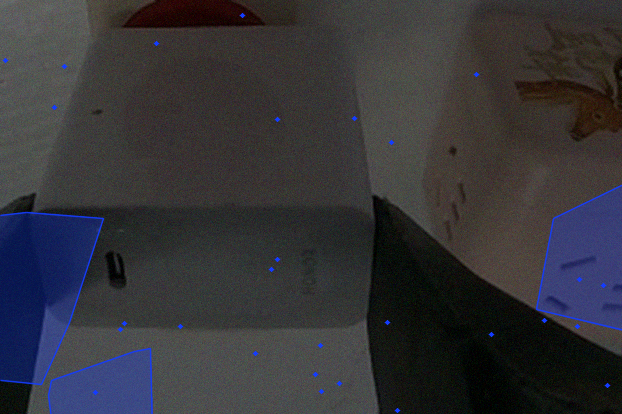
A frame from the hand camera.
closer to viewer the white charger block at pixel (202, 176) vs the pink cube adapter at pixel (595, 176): The white charger block.
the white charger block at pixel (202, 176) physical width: 5.2 centimeters.
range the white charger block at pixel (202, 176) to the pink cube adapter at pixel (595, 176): 8.4 centimeters.
